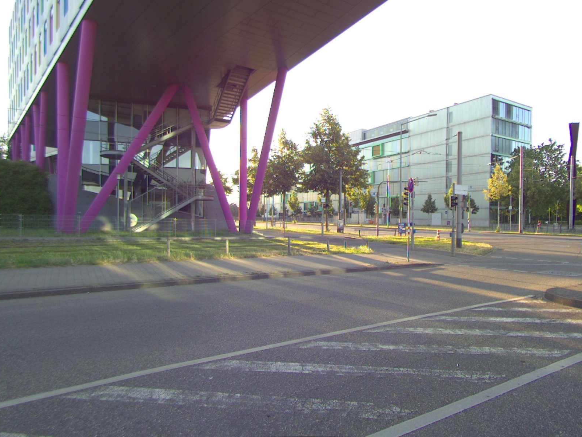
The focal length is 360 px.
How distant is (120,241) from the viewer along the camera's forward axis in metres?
20.6

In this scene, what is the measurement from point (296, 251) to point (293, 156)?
113ft

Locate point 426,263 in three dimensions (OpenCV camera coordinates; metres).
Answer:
(5.16, 1.67, 13.46)

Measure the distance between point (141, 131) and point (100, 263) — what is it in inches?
811

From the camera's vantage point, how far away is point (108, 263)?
1091 centimetres

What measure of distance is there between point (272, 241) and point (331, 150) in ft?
68.8

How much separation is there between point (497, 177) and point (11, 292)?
4176 cm

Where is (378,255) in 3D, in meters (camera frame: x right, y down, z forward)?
(3.66, 1.49, 14.78)

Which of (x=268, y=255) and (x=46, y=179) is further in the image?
(x=46, y=179)

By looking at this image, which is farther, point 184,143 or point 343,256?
point 184,143

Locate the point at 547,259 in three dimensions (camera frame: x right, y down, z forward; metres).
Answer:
(10.67, 1.62, 14.44)

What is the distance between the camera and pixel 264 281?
9.12 metres

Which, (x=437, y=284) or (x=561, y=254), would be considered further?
(x=561, y=254)

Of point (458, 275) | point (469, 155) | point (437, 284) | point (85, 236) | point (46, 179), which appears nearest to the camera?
point (437, 284)

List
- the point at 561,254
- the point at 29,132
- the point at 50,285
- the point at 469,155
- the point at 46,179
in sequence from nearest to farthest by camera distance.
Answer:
1. the point at 50,285
2. the point at 561,254
3. the point at 46,179
4. the point at 29,132
5. the point at 469,155

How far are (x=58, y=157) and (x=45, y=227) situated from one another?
16.7ft

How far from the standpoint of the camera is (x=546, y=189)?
58.2 meters

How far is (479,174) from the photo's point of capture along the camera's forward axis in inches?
2895

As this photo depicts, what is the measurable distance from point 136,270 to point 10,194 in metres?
27.1

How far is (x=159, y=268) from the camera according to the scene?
10.2 meters

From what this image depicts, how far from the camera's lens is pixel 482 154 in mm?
72932

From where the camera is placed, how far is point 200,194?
32063 millimetres

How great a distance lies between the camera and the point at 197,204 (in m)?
36.5
